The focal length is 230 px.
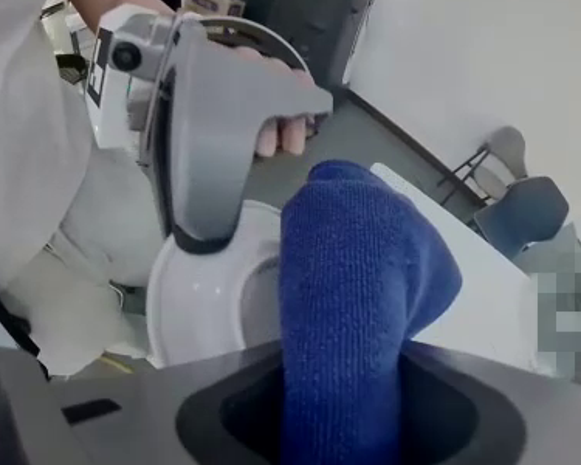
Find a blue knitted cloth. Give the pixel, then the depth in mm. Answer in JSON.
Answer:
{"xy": [360, 295], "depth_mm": 143}

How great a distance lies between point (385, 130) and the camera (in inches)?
77.46

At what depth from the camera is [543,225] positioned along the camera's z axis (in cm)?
89.4

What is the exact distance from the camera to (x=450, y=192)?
174.7 cm

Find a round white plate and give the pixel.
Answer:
(203, 301)

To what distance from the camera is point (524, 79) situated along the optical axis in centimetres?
90.8

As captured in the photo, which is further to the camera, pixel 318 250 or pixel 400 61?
pixel 400 61

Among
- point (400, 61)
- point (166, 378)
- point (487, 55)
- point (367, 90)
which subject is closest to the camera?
point (166, 378)

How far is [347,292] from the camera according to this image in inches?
5.74

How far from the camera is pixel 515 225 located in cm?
104.7

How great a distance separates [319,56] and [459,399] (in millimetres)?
1791

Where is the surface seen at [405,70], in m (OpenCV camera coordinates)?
(0.871, -1.344, 1.509)

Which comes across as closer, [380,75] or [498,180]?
[498,180]

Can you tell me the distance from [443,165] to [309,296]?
2221mm

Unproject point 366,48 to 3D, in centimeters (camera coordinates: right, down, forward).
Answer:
(56.6, -157.6, 159.8)

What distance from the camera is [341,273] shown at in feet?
0.481

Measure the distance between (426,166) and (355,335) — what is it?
220.6cm

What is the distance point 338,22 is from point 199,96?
1568mm

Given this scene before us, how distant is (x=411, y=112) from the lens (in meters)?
1.710
